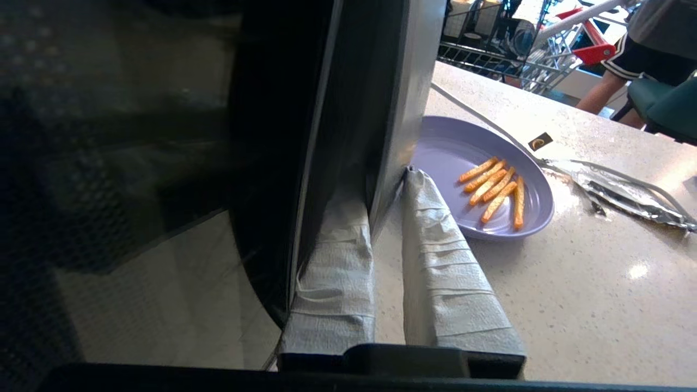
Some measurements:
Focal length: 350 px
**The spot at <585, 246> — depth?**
0.380 m.

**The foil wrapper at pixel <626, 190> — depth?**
0.463 m.

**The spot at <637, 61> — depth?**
2.127 m.

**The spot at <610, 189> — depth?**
0.461 m.

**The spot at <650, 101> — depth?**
1.797 m.

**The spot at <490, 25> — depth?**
1.033 m.

